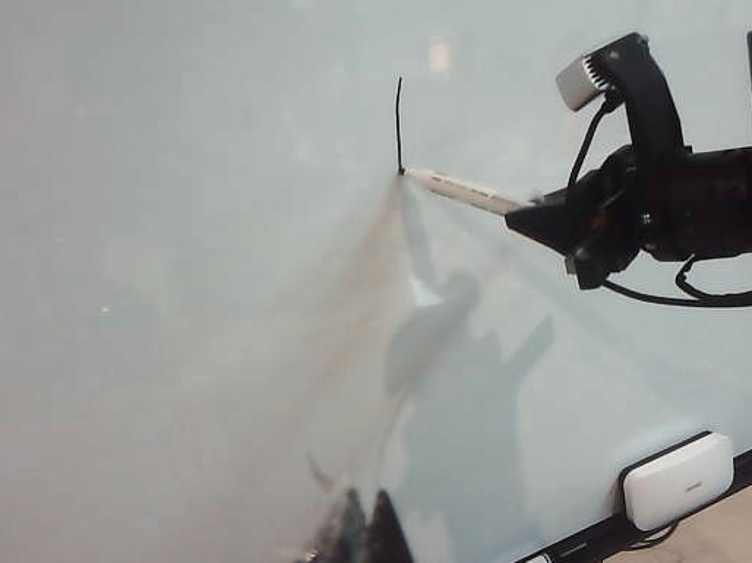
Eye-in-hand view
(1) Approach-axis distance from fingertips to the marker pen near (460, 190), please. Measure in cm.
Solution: 39.1 centimetres
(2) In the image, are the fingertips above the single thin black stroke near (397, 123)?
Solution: no
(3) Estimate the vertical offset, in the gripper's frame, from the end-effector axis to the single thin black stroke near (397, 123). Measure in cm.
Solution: 7.8 centimetres down
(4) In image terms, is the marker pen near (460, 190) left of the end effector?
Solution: no
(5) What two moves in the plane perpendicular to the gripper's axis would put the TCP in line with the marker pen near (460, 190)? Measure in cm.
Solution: 2.9 centimetres right / 12.3 centimetres down
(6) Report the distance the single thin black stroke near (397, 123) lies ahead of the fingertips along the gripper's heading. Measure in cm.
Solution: 41.3 centimetres
